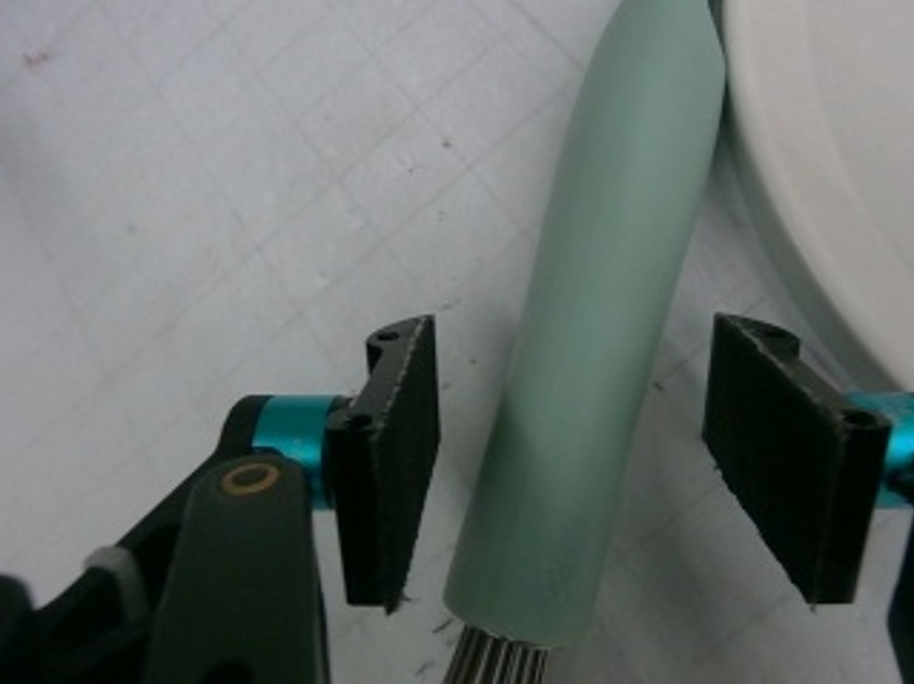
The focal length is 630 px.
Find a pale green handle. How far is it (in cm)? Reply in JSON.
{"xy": [646, 115], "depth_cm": 9.8}
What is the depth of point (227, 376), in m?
0.14
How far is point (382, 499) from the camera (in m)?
0.07
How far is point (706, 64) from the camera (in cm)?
10.2
